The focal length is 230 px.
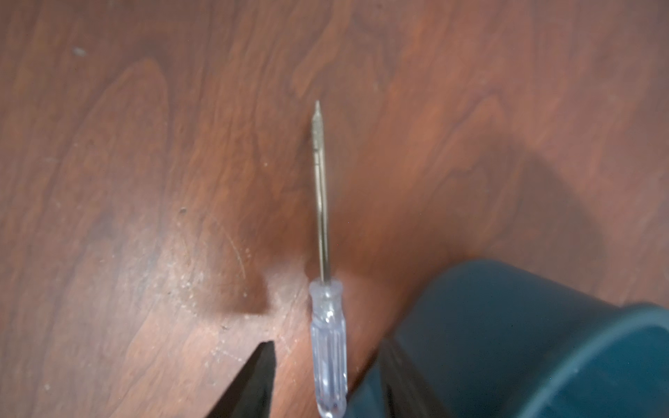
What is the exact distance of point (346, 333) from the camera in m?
0.130

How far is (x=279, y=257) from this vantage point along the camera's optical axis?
0.109 m

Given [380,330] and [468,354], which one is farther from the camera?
[380,330]

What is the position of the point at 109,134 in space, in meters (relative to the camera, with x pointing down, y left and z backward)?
(-0.025, 0.077, -0.081)

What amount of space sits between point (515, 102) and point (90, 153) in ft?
0.626

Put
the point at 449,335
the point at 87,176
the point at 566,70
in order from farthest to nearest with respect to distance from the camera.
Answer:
the point at 566,70 → the point at 449,335 → the point at 87,176

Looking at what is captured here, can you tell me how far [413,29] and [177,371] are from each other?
180 millimetres

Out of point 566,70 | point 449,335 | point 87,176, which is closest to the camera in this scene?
point 87,176

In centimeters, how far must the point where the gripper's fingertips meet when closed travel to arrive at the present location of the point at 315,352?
3.7

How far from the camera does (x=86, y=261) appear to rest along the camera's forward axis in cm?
8.9

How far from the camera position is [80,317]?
94mm

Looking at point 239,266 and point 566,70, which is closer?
point 239,266

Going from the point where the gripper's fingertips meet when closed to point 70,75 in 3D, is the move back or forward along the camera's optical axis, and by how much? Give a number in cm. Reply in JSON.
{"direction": "back", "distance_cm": 2.0}

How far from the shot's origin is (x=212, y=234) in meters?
0.099

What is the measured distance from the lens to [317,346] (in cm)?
12.4

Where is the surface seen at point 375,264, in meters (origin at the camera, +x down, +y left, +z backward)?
(0.027, -0.024, -0.125)

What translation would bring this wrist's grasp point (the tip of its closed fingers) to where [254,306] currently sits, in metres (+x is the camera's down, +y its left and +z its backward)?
(-0.008, 0.036, -0.016)

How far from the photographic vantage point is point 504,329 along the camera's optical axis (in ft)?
0.303

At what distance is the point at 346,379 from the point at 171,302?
10.3 centimetres

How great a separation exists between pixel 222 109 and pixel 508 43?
13.7 cm

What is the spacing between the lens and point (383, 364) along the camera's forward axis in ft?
0.285

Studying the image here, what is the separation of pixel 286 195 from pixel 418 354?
94 mm

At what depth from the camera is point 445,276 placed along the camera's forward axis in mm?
137

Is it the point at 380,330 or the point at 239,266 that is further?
the point at 380,330

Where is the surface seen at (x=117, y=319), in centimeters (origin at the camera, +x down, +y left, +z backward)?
(4.2, 8.9, -9.7)

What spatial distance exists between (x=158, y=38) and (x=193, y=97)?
19 millimetres

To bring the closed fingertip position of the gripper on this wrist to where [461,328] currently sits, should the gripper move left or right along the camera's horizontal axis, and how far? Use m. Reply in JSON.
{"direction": "right", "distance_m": 0.059}
